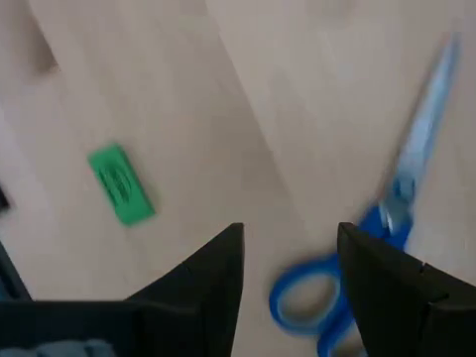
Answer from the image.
(1) Is the gripper going to be short of the scissors at (387, 221) even after moving 90 mm in the direction it points?
a. No
b. Yes
Solution: a
(2) How much left-right adjustment before the fingers are lined up with the scissors at (387, 221)?
a. left: 63 mm
b. right: 63 mm
Solution: b
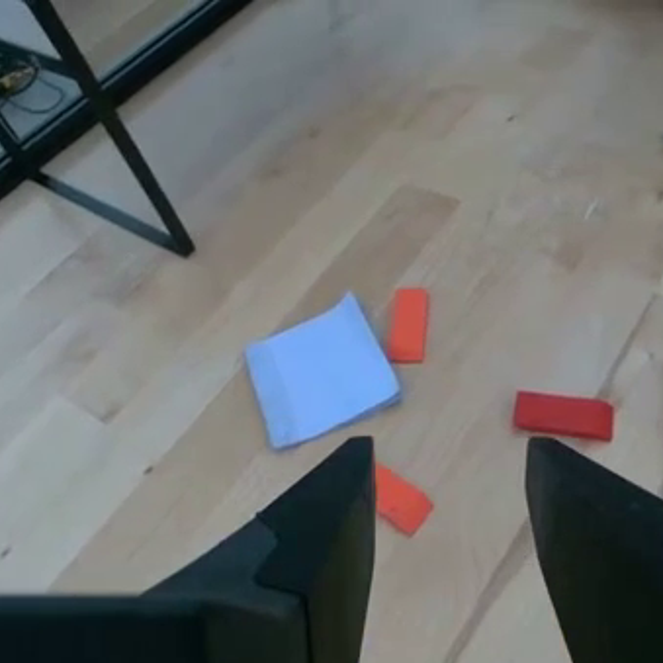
(3) Is the gripper going to be short of the orange block at (411, 306) even after moving 200 mm in the direction it points?
a. No
b. Yes
Solution: b
(4) How much left-right adjustment before the fingers are lined up with the red block at (572, 417)?
a. left: 78 mm
b. right: 78 mm
Solution: b
